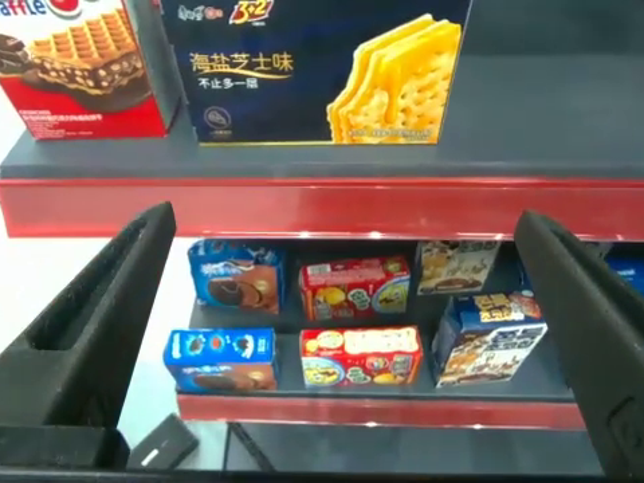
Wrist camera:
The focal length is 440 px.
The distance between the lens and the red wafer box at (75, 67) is 26.4 centimetres.
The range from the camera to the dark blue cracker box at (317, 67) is 25.0 centimetres.
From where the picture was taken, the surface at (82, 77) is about 26.9 centimetres away.
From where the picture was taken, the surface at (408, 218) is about 28.9 centimetres away.
